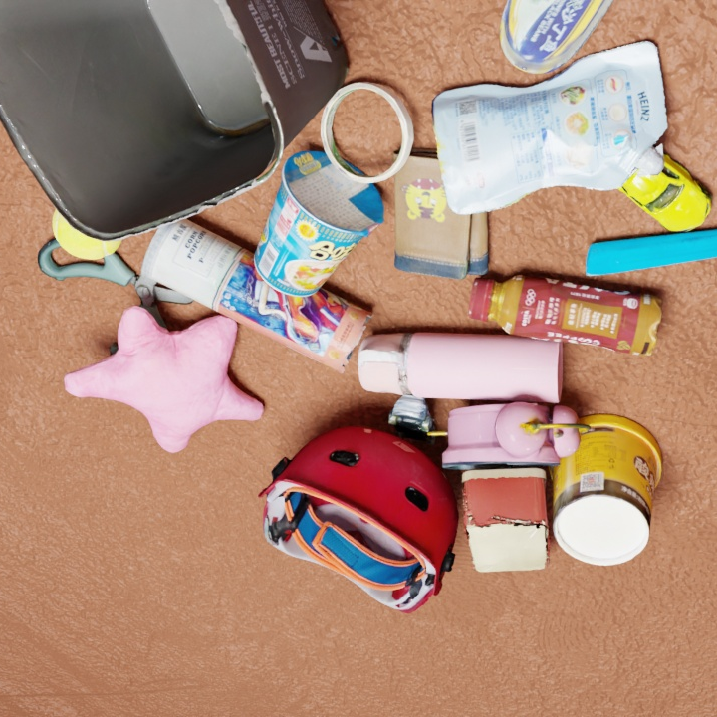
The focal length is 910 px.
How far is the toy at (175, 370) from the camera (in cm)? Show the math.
Edges: (66, 391), (246, 392)
Real span ≈ 19.0 cm
Span in pixels = √((246 - 66)² + (392 - 391)²) = 180 px
Depth = focal length × real span / span in pixels = 910 × 19.0 / 180 = 96.1 cm
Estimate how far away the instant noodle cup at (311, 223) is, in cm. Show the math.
Edges: (343, 173), (270, 285)
Real span ≈ 12.3 cm
Span in pixels = √((343 - 270)² + (285 - 173)²) = 134 px
Depth = focal length × real span / span in pixels = 910 × 12.3 / 134 = 83.5 cm
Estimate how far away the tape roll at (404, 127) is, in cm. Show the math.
Edges: (367, 81), (367, 183)
Real span ≈ 8.9 cm
Span in pixels = 183 - 81 = 102 px
Depth = focal length × real span / span in pixels = 910 × 8.9 / 102 = 79.4 cm
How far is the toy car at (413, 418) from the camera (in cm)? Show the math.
Edges: (387, 421), (434, 421)
Real span ≈ 4.8 cm
Span in pixels = 434 - 387 = 47 px
Depth = focal length × real span / span in pixels = 910 × 4.8 / 47 = 92.9 cm
